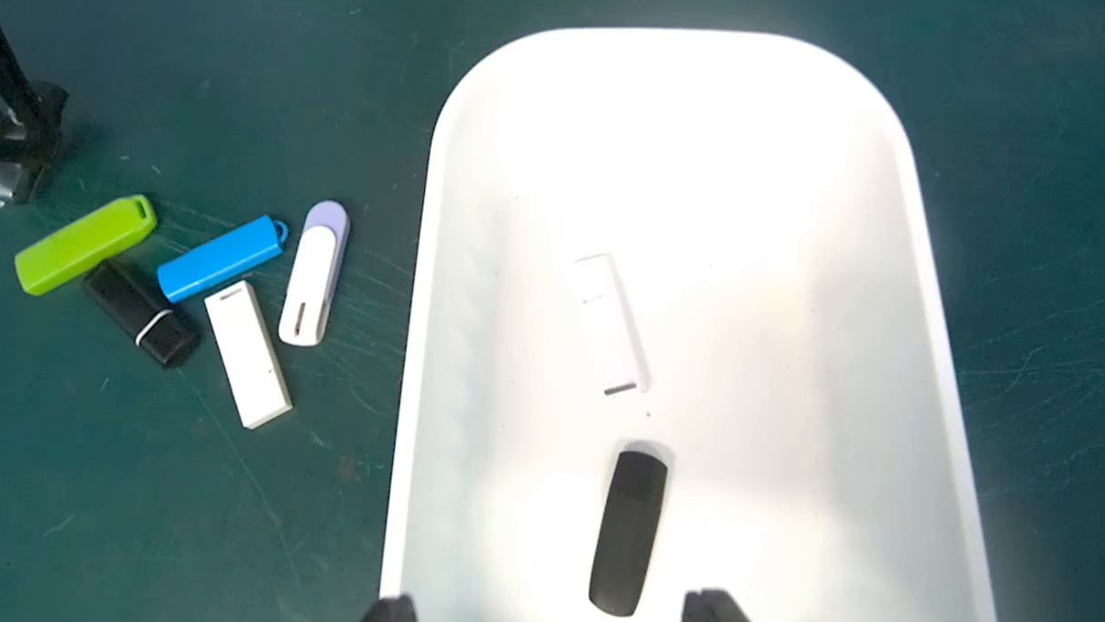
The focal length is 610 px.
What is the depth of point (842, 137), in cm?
23.4
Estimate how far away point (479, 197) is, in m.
0.250
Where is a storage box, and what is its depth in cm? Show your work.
Position in the image: (923, 248)
Edges: (394, 446), (967, 446)
Size in pixels = 967 - 394 = 573 px
Actual size ~ 17.1 cm
Distance from the camera = focal length * actual size / size in pixels = 610 * 17.1 / 573 = 18.2 cm
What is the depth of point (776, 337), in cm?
25.9
